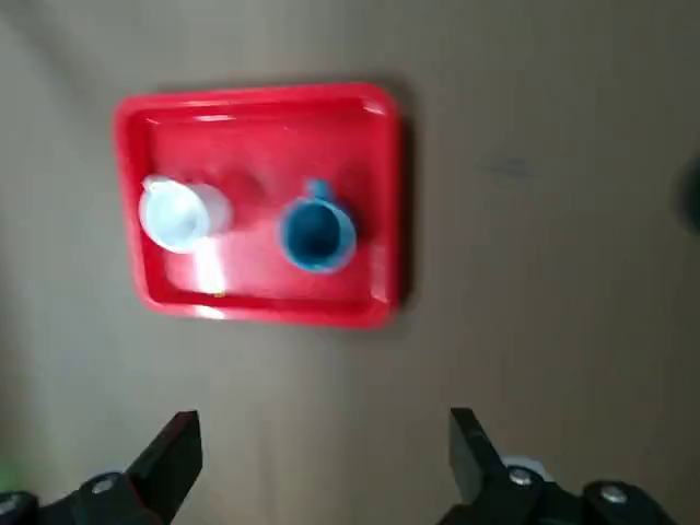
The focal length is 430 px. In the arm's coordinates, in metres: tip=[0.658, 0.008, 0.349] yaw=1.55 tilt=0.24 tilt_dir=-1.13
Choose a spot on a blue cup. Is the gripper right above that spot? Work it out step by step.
Blue cup: pixel (319, 235)
Where the gripper would land: (410, 246)
Gap right in the picture ≈ -0.103 m
Gap up in the picture ≈ 0.012 m
Picture right, in the arm's axes = (cos(yaw), sin(yaw)) = (cos(1.55), sin(1.55)) = (0.021, 1.000)
Picture up, in the arm's axes = (-sin(yaw), cos(yaw)) = (-1.000, 0.021)
Move = gap right * picture right + gap up * picture up = -0.103 * (0.021, 1.000) + 0.012 * (-1.000, 0.021) = (-0.014, -0.103) m
New position = tip + move = (0.658, 0.008) + (-0.014, -0.103) = (0.644, -0.095) m
Distance to move = sqrt((-0.014)^2 + (-0.103)^2) = 0.104 m
Lined up (within 0.02 m)? 0.104 >= 0.02, so no
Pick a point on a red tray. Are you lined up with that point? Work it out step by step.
Red tray: pixel (252, 142)
Where the gripper would land: (410, 246)
Gap right in the picture ≈ -0.183 m
Gap up in the picture ≈ 0.118 m
Picture right, in the arm's axes = (cos(yaw), sin(yaw)) = (cos(1.55), sin(1.55)) = (0.021, 1.000)
Picture up, in the arm's axes = (-sin(yaw), cos(yaw)) = (-1.000, 0.021)
Move = gap right * picture right + gap up * picture up = -0.183 * (0.021, 1.000) + 0.118 * (-1.000, 0.021) = (-0.122, -0.181) m
New position = tip + move = (0.658, 0.008) + (-0.122, -0.181) = (0.536, -0.173) m
Distance to move = sqrt((-0.122)^2 + (-0.181)^2) = 0.218 m
Lined up (within 0.02 m)? 0.218 >= 0.02, so no
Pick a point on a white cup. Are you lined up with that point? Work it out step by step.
White cup: pixel (178, 213)
Where the gripper would land: (410, 246)
Gap right in the picture ≈ -0.258 m
Gap up in the picture ≈ 0.040 m
Picture right, in the arm's axes = (cos(yaw), sin(yaw)) = (cos(1.55), sin(1.55)) = (0.021, 1.000)
Picture up, in the arm's axes = (-sin(yaw), cos(yaw)) = (-1.000, 0.021)
Move = gap right * picture right + gap up * picture up = -0.258 * (0.021, 1.000) + 0.040 * (-1.000, 0.021) = (-0.045, -0.257) m
New position = tip + move = (0.658, 0.008) + (-0.045, -0.257) = (0.613, -0.249) m
Distance to move = sqrt((-0.045)^2 + (-0.257)^2) = 0.261 m
Lined up (within 0.02 m)? 0.261 >= 0.02, so no
